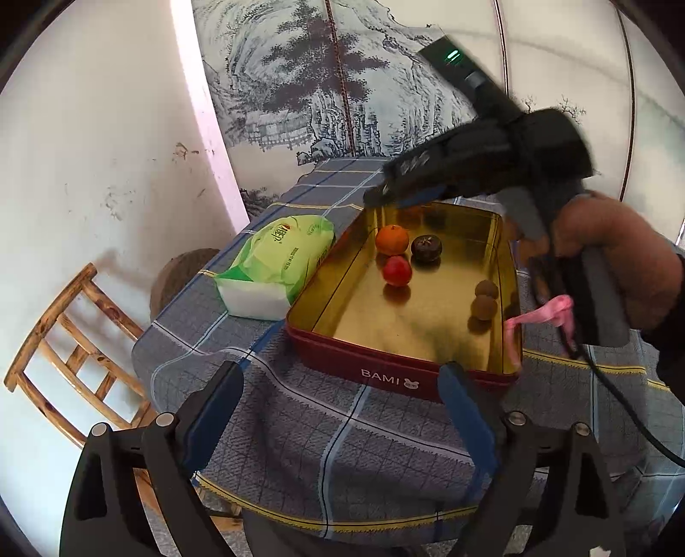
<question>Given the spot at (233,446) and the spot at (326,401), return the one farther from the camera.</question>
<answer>Probably the spot at (326,401).</answer>
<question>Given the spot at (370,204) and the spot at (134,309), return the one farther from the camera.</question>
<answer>Probably the spot at (134,309).</answer>
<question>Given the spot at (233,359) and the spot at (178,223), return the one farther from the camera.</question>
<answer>Probably the spot at (178,223).</answer>
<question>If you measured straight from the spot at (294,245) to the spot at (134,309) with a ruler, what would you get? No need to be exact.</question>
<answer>It's about 77 cm.</answer>
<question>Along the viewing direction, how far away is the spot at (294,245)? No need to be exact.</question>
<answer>26 cm from the camera.</answer>
